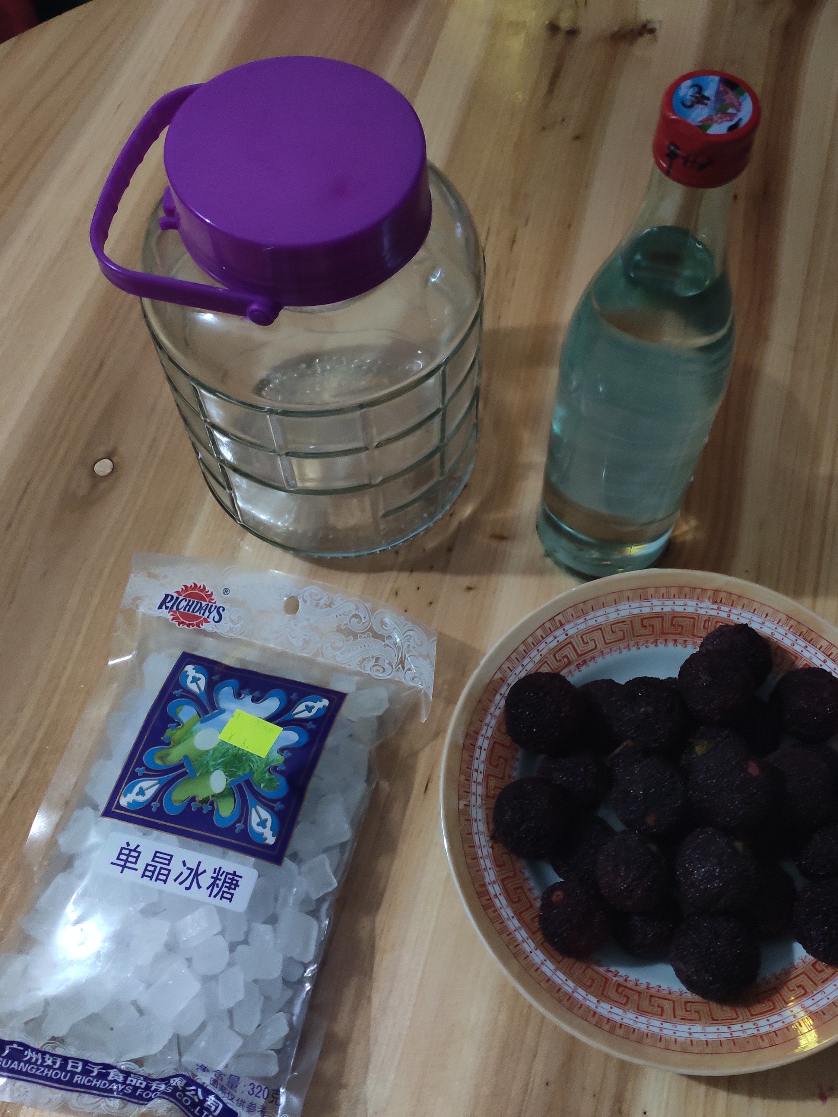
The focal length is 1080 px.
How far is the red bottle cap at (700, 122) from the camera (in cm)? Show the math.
Opposite edges: (706, 70), (706, 188)
Actual size ≈ 3.6 cm
Size in the image = 188 − 70 = 118 px
Depth = focal length × actual size ÷ size in the image = 1080 × 3.6 ÷ 118 = 32.9 cm
